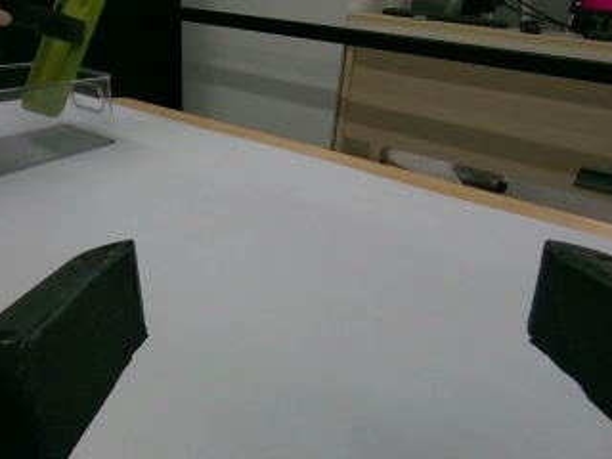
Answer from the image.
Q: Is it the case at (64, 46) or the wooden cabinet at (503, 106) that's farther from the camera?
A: The wooden cabinet
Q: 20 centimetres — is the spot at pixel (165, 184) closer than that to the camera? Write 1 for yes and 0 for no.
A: 0
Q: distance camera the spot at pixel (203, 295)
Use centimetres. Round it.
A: 25 centimetres
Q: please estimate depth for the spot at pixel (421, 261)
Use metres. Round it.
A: 0.31 metres
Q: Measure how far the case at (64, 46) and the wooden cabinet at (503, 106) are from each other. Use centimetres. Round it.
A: 126 centimetres
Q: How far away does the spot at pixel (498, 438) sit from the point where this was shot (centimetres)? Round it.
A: 19 centimetres
